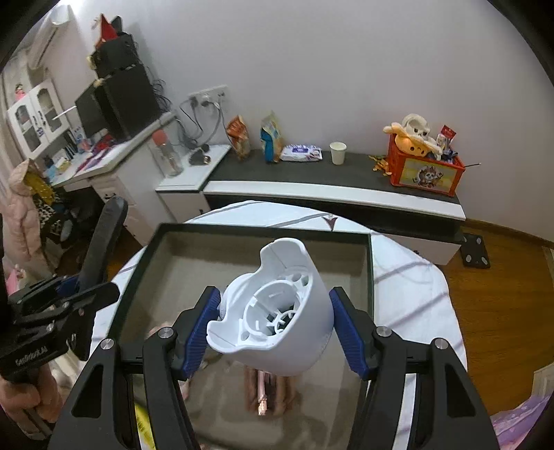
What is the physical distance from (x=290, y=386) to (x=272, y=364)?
0.11 meters

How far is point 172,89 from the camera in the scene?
88.6cm

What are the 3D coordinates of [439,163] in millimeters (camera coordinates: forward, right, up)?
(616, 654, 292)

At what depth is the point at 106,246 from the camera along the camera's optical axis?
126mm

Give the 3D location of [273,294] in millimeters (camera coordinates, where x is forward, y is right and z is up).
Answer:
(95, 0, -26)

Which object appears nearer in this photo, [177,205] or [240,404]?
[240,404]

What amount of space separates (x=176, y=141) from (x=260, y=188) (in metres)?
0.67

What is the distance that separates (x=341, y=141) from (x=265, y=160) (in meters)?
0.40

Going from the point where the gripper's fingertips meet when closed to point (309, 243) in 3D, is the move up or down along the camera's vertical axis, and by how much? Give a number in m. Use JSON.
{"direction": "up", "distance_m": 0.030}

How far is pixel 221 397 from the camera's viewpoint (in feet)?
0.58

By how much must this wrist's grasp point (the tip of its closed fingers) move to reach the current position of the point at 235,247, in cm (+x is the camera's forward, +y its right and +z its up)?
(15.1, -5.1, 2.3)

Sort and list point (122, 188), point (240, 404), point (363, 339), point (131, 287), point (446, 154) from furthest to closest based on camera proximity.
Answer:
point (122, 188) → point (446, 154) → point (131, 287) → point (240, 404) → point (363, 339)

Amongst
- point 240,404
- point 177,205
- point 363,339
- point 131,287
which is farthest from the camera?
point 177,205

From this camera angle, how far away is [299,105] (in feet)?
2.82

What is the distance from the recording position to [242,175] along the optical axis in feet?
3.17

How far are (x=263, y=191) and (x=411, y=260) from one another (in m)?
0.70

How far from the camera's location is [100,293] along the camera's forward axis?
4.58 inches

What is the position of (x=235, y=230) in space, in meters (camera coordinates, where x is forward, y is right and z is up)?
(0.259, -0.047, 0.009)

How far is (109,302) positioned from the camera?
0.12 m

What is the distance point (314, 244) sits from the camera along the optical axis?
9.60 inches

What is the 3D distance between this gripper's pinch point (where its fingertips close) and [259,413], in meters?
0.11

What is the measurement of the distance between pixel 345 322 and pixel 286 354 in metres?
0.03

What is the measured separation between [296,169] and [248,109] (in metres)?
0.41

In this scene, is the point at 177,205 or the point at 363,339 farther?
the point at 177,205

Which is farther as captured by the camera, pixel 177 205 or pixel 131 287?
pixel 177 205

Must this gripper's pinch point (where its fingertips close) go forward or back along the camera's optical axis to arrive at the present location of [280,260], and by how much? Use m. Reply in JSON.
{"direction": "back", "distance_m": 0.034}

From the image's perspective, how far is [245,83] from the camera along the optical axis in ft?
2.69
